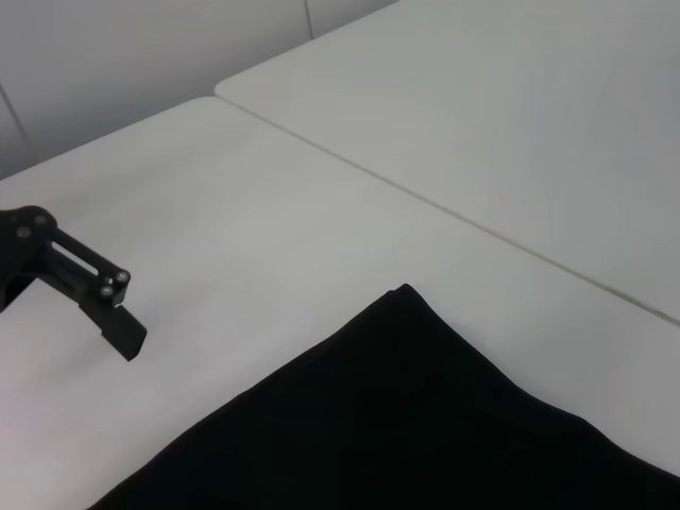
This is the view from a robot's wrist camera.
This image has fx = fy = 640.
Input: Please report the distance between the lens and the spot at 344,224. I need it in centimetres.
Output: 52.4 cm
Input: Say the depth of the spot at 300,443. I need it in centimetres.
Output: 35.8 cm
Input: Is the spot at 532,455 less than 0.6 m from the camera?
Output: yes
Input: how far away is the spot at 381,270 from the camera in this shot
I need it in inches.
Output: 18.5 in
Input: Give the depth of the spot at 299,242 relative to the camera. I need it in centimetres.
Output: 51.4 cm
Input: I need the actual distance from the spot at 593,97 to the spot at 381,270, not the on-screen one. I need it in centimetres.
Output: 30.7 cm
